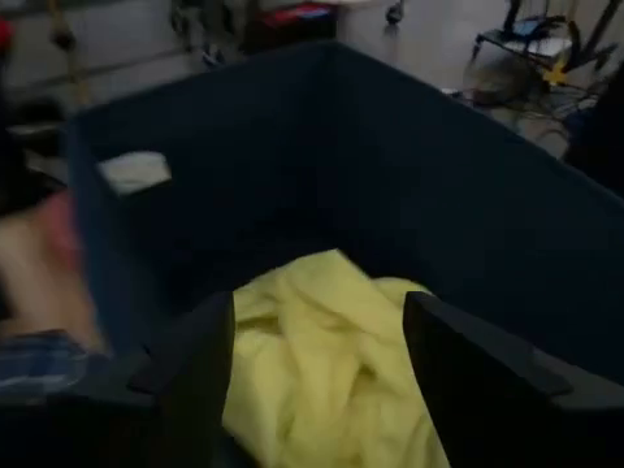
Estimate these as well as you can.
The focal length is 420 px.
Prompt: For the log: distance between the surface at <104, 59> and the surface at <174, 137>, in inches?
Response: ~100.1 inches.

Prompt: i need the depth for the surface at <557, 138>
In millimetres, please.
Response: ~2124 millimetres.

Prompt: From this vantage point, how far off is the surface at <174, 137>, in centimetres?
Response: ~37.3 centimetres.

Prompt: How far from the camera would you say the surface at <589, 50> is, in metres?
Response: ~2.215 metres.

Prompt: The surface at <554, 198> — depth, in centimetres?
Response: ~29.9 centimetres.

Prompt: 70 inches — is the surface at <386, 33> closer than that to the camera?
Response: No.

